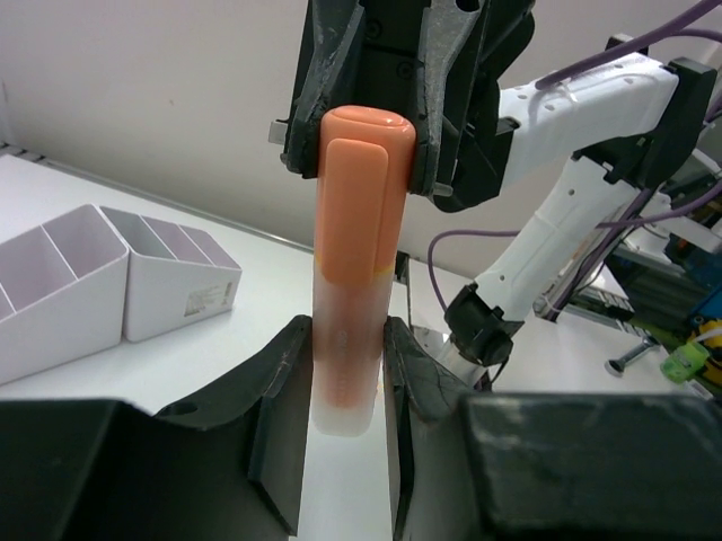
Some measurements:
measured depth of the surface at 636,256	130.8 centimetres
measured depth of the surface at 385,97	17.3 centimetres
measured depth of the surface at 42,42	67.8 centimetres
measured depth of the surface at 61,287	39.8 centimetres
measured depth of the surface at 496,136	29.0 centimetres
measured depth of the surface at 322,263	12.3 centimetres
